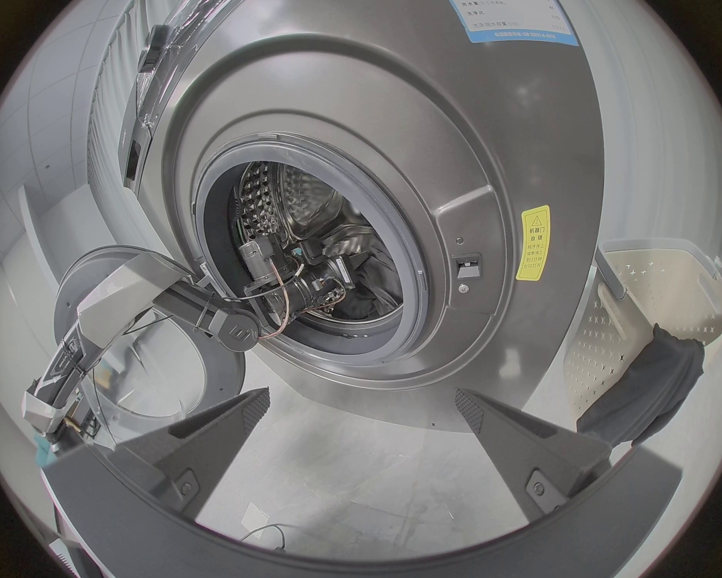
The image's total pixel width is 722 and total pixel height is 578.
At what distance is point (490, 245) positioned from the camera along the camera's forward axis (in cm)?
12.2

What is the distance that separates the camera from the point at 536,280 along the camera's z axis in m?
0.118

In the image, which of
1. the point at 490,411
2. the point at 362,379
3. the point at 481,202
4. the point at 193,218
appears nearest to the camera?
the point at 490,411

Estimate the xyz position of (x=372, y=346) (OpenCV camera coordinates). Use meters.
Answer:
(0.017, 0.083, 0.280)

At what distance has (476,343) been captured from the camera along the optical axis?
0.184 metres

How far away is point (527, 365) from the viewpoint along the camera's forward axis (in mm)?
174

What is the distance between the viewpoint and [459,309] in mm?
169

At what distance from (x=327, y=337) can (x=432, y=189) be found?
0.303m

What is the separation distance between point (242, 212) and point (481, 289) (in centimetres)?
32.8

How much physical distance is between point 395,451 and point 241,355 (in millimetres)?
429

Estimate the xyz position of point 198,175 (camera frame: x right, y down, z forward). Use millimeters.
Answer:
(-189, -133, 171)

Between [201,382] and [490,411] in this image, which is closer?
[490,411]

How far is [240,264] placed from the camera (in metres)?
0.320

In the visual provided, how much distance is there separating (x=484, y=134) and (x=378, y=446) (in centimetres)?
60.2

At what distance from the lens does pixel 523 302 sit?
0.134 meters

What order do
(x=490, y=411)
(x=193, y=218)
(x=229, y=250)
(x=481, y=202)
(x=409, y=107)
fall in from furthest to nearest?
(x=229, y=250), (x=193, y=218), (x=481, y=202), (x=409, y=107), (x=490, y=411)

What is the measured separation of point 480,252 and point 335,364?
0.285 metres

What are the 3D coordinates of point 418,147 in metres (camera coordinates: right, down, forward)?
(0.034, -0.084, 0.102)

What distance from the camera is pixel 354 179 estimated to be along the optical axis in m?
0.126

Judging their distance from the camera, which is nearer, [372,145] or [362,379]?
[372,145]

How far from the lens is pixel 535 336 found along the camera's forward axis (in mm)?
148

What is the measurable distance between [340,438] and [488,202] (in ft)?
2.023

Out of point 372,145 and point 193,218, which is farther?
point 193,218
